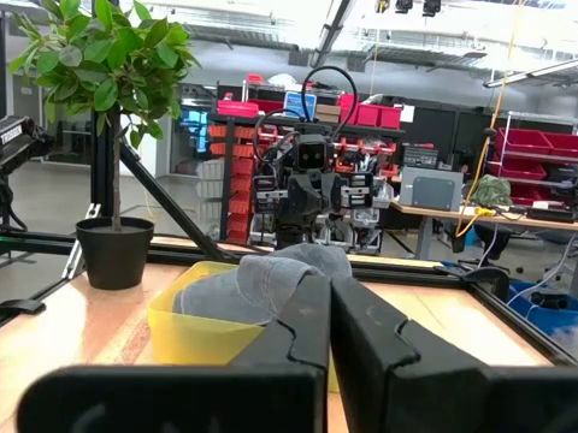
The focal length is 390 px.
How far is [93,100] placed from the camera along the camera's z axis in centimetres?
47.9

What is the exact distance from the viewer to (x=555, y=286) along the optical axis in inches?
103.48

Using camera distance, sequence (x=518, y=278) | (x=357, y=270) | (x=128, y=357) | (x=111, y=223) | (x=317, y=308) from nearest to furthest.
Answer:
(x=317, y=308) < (x=128, y=357) < (x=111, y=223) < (x=357, y=270) < (x=518, y=278)

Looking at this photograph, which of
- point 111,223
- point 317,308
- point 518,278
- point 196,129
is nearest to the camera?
point 317,308

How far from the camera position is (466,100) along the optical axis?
4519 millimetres

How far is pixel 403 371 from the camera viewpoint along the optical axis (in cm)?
5.6

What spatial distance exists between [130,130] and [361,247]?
69.78 inches

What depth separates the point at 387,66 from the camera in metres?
4.515

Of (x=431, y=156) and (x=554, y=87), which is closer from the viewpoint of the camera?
(x=431, y=156)

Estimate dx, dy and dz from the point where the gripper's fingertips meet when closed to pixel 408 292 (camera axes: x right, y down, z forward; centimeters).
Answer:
(20.4, 11.8, 58.4)

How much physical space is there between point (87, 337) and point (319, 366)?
488 millimetres

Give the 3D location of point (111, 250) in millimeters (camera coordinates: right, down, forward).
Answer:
(-265, 51, 576)

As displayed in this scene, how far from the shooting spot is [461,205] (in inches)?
86.97

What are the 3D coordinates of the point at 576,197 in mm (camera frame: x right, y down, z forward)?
(1952, -127, 2601)

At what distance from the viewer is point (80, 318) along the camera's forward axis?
505mm

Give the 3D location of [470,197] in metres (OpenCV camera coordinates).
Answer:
(1.065, -0.109, 2.266)

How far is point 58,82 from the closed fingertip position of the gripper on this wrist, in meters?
0.484

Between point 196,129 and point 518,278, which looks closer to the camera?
point 518,278

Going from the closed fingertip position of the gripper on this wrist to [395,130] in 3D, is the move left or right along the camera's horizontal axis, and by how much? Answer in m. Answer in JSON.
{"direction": "right", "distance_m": 0.554}

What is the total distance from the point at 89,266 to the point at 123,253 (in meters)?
0.061

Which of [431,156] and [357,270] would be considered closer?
[357,270]

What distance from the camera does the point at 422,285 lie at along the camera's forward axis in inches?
29.05

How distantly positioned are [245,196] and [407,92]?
2982 millimetres

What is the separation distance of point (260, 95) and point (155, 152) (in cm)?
191.2

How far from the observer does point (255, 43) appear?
4.516m

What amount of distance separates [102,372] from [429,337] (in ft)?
0.173

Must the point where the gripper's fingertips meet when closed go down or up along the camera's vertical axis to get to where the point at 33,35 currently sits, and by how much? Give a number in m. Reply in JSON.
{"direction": "up", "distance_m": 0.238}
